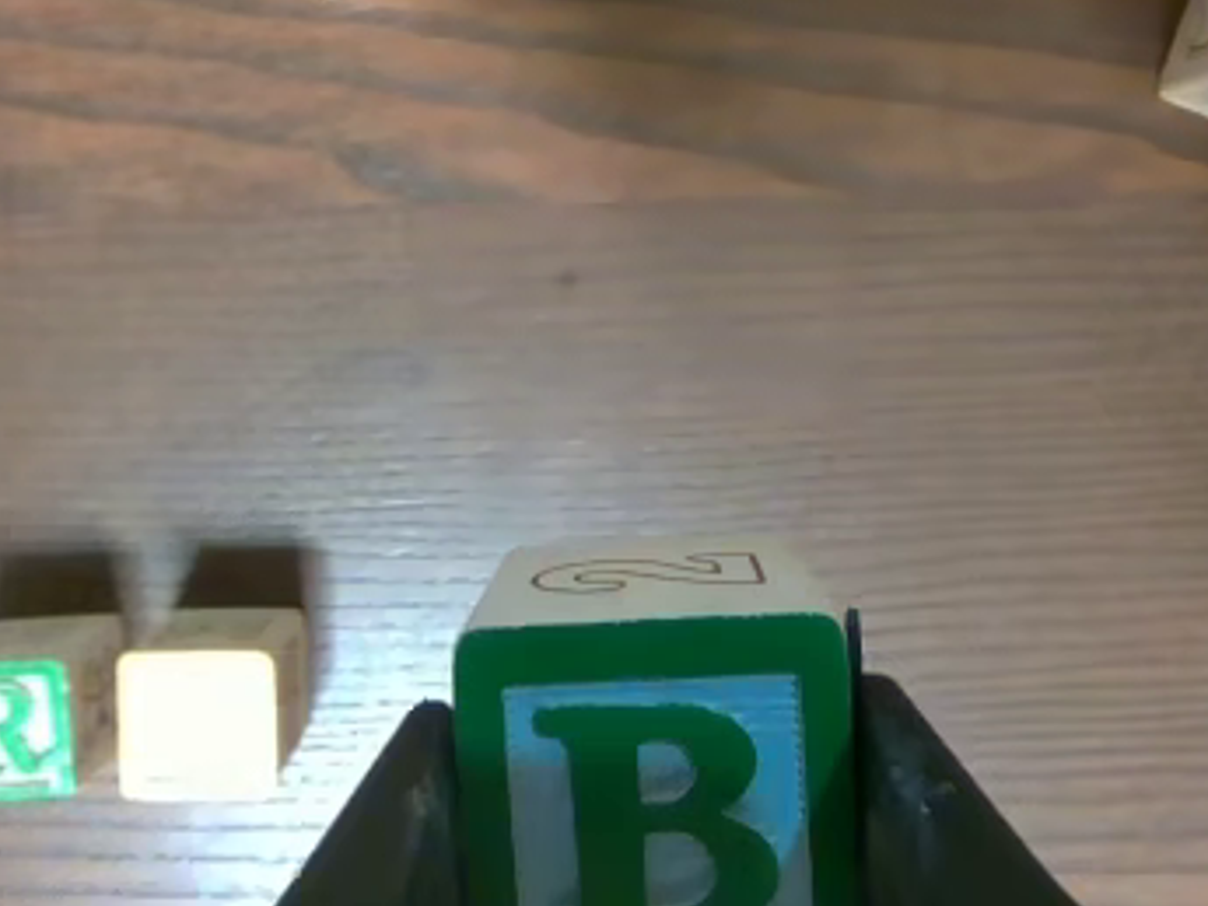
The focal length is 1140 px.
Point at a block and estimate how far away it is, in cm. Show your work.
Location: (649, 669)
Edges: (460, 772), (849, 766)
Apparent size = √((849 − 460)² + (772 − 766)²) = 389 px
Physical size ≈ 2.9 cm
Depth = focal length × physical size / apparent size = 1140 × 2.9 / 389 = 8.5 cm
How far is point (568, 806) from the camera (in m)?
0.084
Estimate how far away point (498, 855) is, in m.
0.084
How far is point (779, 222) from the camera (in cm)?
24.8
